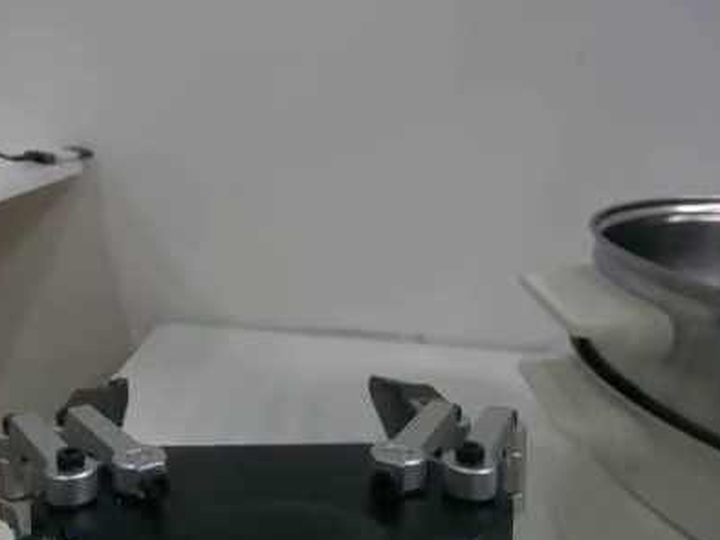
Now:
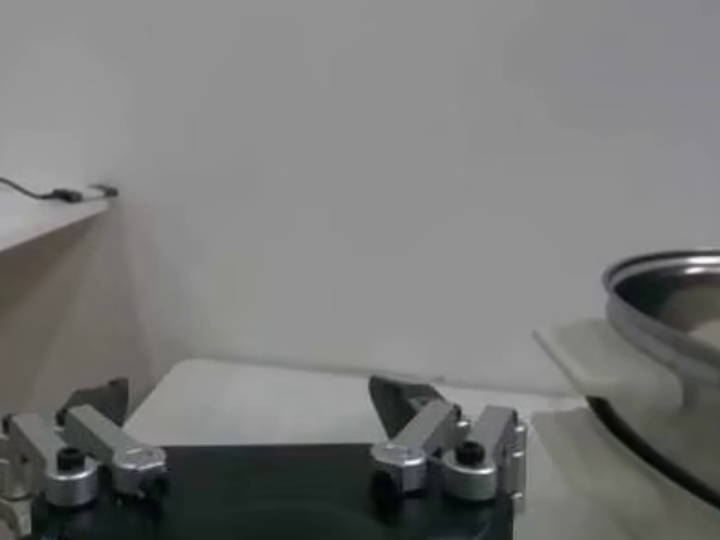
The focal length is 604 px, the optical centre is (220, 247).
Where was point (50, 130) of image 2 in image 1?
[20, 90]
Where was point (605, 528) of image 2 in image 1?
[588, 471]
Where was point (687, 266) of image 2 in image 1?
[673, 214]
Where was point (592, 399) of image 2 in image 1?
[576, 340]
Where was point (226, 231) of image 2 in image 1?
[204, 192]
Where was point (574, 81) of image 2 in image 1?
[555, 34]
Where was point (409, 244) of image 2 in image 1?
[390, 202]
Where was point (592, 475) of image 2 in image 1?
[580, 417]
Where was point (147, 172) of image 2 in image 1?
[122, 133]
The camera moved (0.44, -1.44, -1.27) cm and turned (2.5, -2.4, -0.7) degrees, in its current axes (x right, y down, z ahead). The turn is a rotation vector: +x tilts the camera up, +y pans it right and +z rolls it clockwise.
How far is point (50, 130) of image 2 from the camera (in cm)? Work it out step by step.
Match in image 1: (20, 90)
Lens distortion: small
Without the rotation = (20, 90) rotated by (-2.5, 2.4, 0.7) degrees = (51, 117)
Disparity in y = 117 - 130 = -13 px
Pixels from centre = 117 - 247 = -130 px
Depth = (focal length * move down - pixels from centre * move ahead) / disparity = (604 * (-1.44) - (-130) * (-1.27)) / (-13) = (-869.76 - 165.1) / (-13) = -1034.86 / (-13) = 79.6 cm
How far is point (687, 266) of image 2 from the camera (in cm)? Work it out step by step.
Match in image 1: (673, 214)
Lens distortion: too large to triangulate
Depth: about 41.7 cm
